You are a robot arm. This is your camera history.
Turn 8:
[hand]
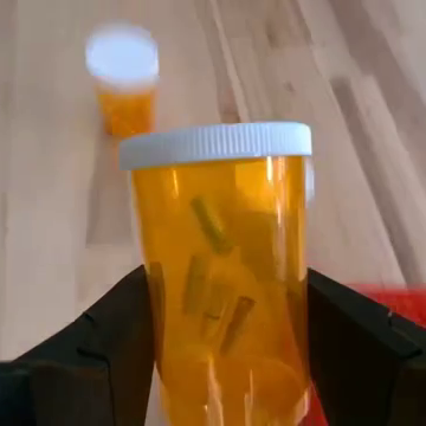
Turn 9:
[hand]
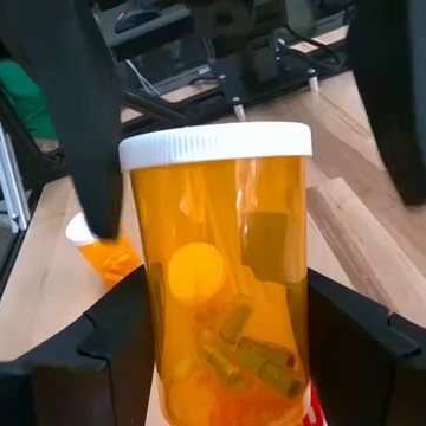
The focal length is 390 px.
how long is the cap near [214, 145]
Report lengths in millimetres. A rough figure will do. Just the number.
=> 42
